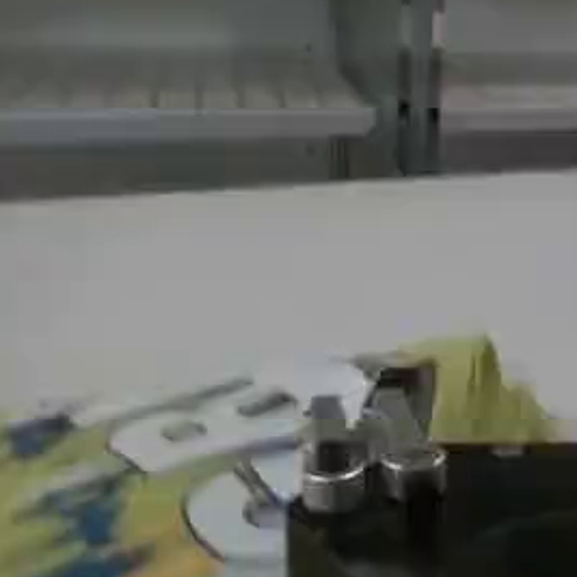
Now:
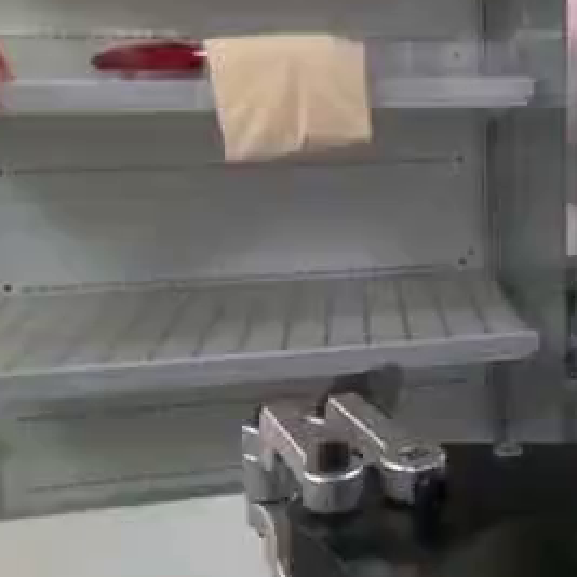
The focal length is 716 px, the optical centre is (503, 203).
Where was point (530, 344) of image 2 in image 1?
[366, 120]
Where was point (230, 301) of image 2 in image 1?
[48, 68]
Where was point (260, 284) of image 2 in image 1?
[84, 55]
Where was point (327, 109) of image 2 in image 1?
out of view
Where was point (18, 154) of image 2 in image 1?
out of view
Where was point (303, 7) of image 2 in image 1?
out of view
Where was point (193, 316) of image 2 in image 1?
[4, 79]
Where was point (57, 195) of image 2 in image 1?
out of view
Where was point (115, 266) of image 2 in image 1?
out of view
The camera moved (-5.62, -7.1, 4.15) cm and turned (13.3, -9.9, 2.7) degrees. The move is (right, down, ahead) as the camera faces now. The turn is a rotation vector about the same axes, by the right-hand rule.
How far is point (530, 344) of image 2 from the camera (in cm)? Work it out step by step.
In image 1: (366, 120)
Lens distortion: small
With the camera's turn undone = (366, 120) rotated by (-13.3, 9.9, -2.7) degrees = (492, 291)
Shift in y = 291 - 344 = -53 px
Pixels from centre = 291 - 203 = 88 px
Depth = (focal length · move down - pixels from centre · move ahead) / shift = (716 · (-7.1) - 88 · 4.15) / (-53) = (-5083.6 - 365.2) / (-53) = -5448.8 / (-53) = 102.8 cm
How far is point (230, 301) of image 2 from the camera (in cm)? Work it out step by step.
In image 1: (48, 68)
Lens distortion: small
With the camera's turn undone = (48, 68) rotated by (-13.3, 9.9, -2.7) degrees = (209, 257)
Shift in y = 257 - 301 = -44 px
Pixels from centre = 257 - 203 = 54 px
Depth = (focal length · move down - pixels from centre · move ahead) / shift = (716 · (-7.1) - 54 · 4.15) / (-44) = (-5083.6 - 224.1) / (-44) = -5307.7 / (-44) = 120.6 cm
